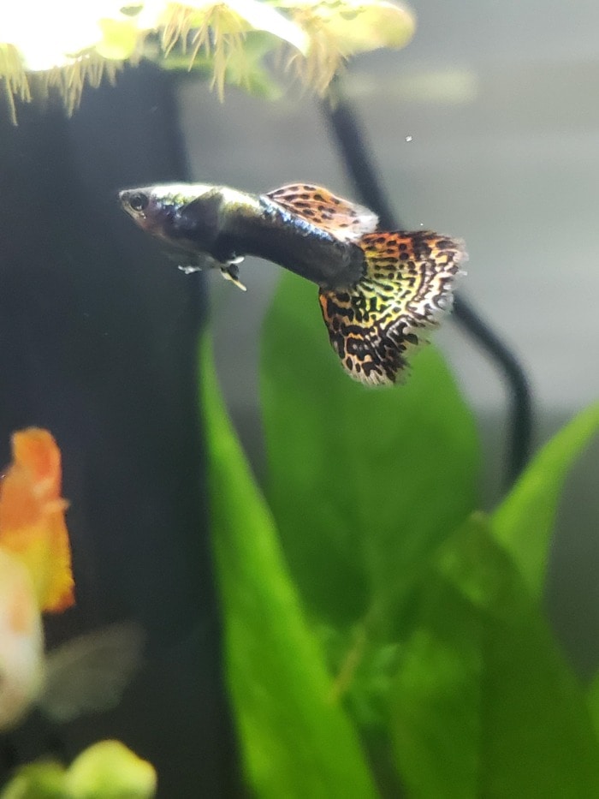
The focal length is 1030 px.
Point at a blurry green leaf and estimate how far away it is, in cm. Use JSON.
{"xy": [358, 462], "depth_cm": 15.8}
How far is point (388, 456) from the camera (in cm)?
15.7
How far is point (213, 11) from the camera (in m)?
0.131
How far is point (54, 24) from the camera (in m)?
0.133
